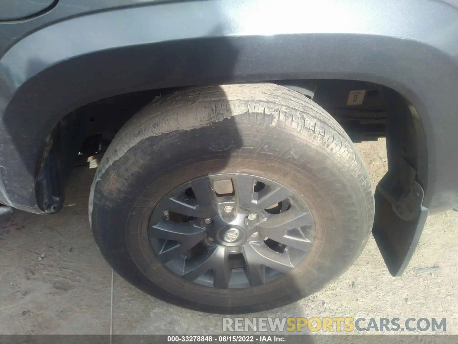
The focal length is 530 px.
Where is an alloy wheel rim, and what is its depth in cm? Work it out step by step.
Location: (231, 231)
Endpoints: (148, 232), (314, 229)
Apparent size = sqrt((314 - 148)**2 + (232 - 229)**2) = 166 px
Real size ~ 44.6 cm
Depth = focal length * real size / apparent size = 530 * 44.6 / 166 = 142.4 cm
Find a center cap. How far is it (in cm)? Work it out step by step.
Location: (231, 235)
Endpoints: (217, 235), (246, 235)
Apparent size = 246 - 217 = 29 px
Real size ~ 7.7 cm
Depth = focal length * real size / apparent size = 530 * 7.7 / 29 = 140.7 cm
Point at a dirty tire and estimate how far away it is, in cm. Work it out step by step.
Location: (231, 147)
Endpoints: (91, 189), (368, 182)
Apparent size = sqrt((368 - 91)**2 + (189 - 182)**2) = 277 px
Real size ~ 67.2 cm
Depth = focal length * real size / apparent size = 530 * 67.2 / 277 = 128.6 cm
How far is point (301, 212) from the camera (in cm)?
137.6
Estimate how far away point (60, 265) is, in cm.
177.8
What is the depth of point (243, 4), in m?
1.112
